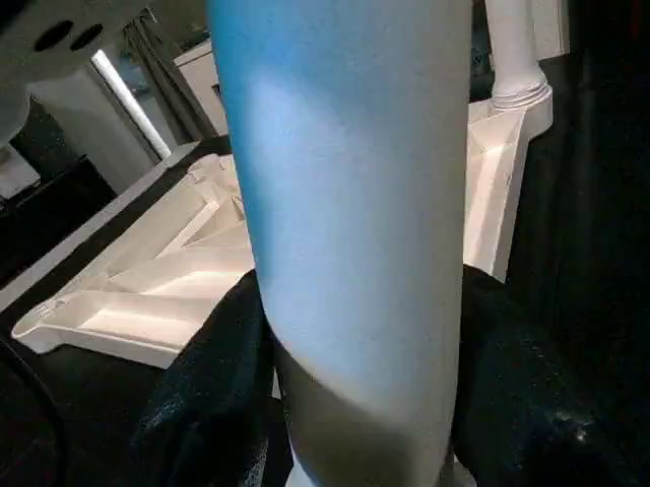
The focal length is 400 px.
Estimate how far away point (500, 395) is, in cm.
7.0
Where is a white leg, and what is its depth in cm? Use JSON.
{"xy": [346, 91], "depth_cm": 5.4}
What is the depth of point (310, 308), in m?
0.071
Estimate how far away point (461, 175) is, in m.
0.066
